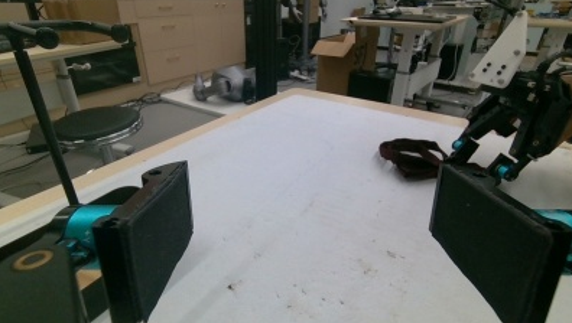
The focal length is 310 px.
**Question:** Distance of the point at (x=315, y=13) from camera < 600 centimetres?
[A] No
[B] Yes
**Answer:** [B]

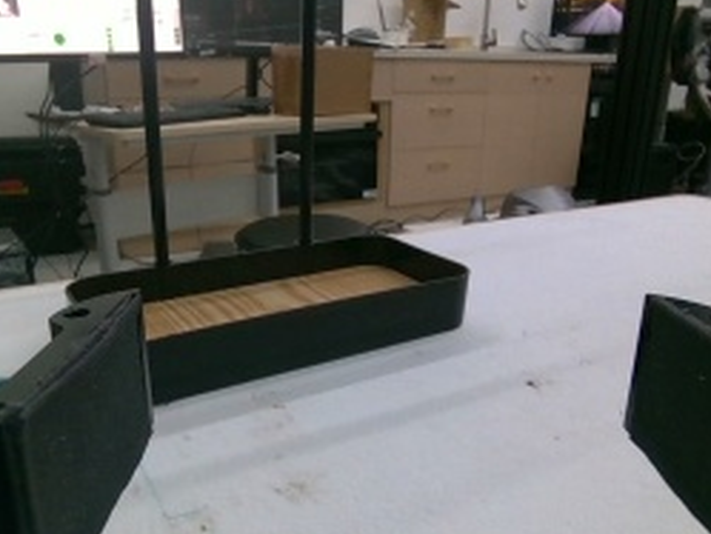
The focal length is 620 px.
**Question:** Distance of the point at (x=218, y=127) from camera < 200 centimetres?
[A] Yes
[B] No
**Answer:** [A]

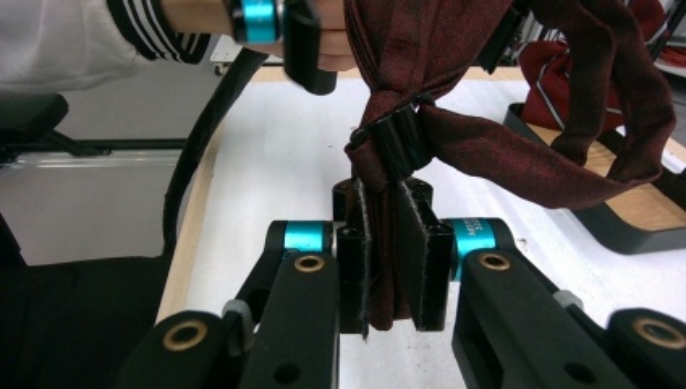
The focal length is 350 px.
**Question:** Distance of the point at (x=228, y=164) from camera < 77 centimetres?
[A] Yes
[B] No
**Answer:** [A]

